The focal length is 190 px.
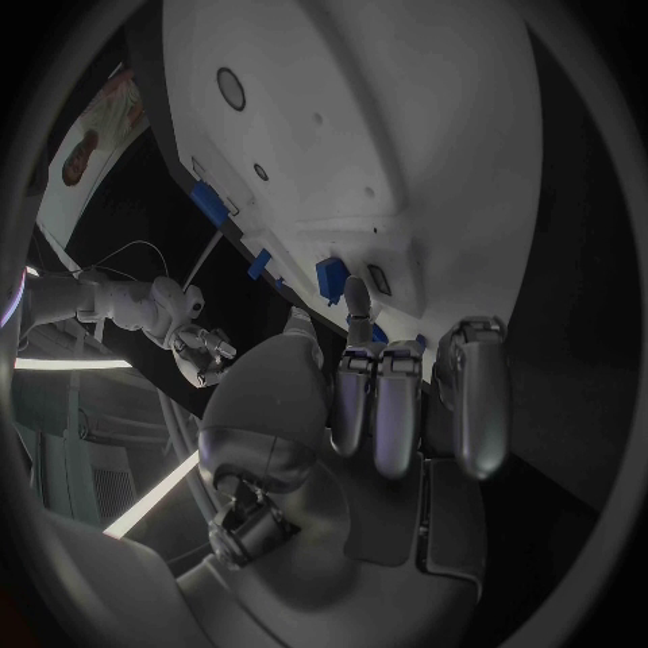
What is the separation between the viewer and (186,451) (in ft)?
5.266

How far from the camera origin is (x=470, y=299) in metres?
0.078

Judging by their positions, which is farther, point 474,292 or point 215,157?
point 215,157

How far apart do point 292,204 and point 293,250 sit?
0.329ft

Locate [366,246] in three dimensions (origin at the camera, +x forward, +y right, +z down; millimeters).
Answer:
(99, 21, -36)

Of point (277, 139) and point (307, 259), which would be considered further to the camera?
point (307, 259)

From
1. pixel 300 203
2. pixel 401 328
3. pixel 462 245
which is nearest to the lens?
pixel 462 245

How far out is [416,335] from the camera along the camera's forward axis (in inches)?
6.12

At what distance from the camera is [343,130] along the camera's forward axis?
0.166ft

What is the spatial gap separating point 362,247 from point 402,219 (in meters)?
0.029

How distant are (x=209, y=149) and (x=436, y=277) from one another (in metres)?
0.206

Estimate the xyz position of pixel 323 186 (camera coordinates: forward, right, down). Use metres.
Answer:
(0.082, -0.002, -0.055)

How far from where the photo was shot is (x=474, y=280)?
0.225 ft

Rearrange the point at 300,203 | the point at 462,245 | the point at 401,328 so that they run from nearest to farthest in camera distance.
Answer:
the point at 462,245
the point at 300,203
the point at 401,328

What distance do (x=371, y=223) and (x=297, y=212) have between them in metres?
0.056

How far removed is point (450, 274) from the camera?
0.258 ft

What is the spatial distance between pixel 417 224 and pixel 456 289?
0.116ft

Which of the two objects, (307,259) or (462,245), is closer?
(462,245)

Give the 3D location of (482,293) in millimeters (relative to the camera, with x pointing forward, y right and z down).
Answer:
(69, 74, -12)

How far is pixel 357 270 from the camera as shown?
0.127 meters

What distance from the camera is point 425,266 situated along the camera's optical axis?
0.088 metres

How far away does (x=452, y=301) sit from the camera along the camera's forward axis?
90 millimetres

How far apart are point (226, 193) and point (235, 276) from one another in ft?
3.563
